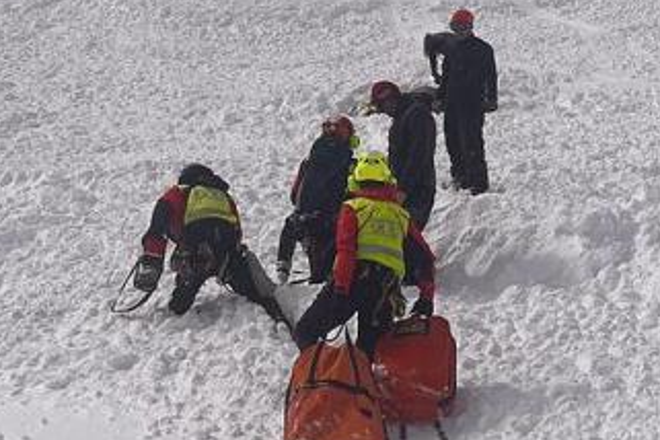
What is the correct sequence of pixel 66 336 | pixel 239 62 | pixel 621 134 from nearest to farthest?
pixel 66 336
pixel 621 134
pixel 239 62

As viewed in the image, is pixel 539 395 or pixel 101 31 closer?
pixel 539 395

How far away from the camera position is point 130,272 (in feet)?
28.7

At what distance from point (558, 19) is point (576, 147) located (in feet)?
11.9

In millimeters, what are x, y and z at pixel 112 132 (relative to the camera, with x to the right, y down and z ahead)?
(-1899, -761, 11580)

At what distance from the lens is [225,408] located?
715 centimetres

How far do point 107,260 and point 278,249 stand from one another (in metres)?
1.26

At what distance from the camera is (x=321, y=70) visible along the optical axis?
12720 millimetres

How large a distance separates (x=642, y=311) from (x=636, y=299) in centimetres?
16

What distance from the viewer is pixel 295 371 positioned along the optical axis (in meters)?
6.85

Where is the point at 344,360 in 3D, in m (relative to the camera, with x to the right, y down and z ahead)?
(0.07, 0.71, 6.69)

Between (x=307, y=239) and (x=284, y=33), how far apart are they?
18.5 ft

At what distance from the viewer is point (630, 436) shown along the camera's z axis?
652 cm

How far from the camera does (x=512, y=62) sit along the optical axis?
12531 millimetres

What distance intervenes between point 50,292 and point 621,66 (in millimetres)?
6026

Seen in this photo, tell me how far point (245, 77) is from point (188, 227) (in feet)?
15.3

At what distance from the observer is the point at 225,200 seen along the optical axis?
8399mm

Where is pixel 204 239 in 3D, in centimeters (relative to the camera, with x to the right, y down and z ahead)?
(-77, 12, 818)

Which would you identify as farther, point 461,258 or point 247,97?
point 247,97

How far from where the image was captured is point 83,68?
13042 mm

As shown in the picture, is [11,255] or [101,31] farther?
[101,31]

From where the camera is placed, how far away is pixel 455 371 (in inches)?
273

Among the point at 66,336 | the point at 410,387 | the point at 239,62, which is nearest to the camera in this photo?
the point at 410,387
